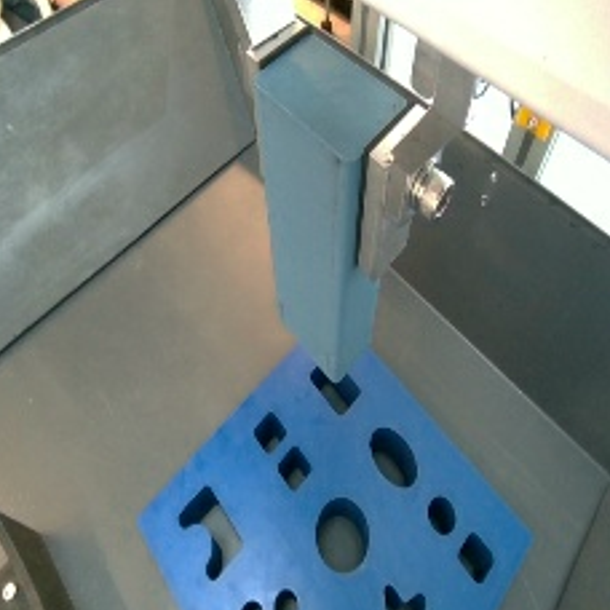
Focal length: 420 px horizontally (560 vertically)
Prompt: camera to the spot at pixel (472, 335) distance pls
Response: 45 centimetres.

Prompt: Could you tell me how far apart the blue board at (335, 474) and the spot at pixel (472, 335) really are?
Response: 20 centimetres.

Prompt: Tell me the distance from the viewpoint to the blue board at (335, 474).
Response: 35 centimetres.

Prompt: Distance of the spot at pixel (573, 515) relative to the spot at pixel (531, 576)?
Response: 6 centimetres.

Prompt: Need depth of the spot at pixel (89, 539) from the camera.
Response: 38 centimetres.

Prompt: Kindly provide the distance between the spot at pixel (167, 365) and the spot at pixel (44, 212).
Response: 20 centimetres.

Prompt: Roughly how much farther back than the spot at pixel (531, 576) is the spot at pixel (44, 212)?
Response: 11 centimetres.

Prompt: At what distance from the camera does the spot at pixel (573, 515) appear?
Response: 38 centimetres.

